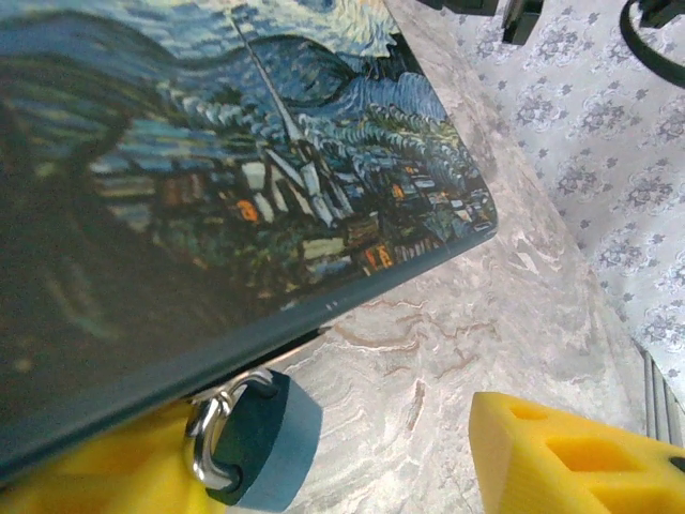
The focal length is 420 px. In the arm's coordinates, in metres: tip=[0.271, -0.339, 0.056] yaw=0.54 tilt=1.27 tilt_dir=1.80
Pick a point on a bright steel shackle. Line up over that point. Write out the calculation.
Bright steel shackle: at (206, 434)
Spot straight below the gripper: (252, 450)
Error right in the image ≈ -0.031 m
Error up in the image ≈ -0.009 m (as if seen from straight overhead; perspective puts the point's pixel above the landing spot)
Image right, in the arm's axes = (cos(yaw), sin(yaw)) = (cos(0.54), sin(0.54)) = (0.858, 0.514)
Image up, in the arm's axes = (-sin(yaw), cos(yaw)) = (-0.514, 0.858)
Move = error right × image right + error up × image up = -0.031 × (0.858, 0.514) + (-0.009) × (-0.514, 0.858) = (-0.022, -0.024) m
Goal = tip + move = (0.271, -0.339) + (-0.022, -0.024) = (0.249, -0.363) m
Distance to move = √((-0.022)² + (-0.024)²) = 0.033 m
Lined up before the move (within 0.02 m)? 0.033 ≥ 0.02, so no
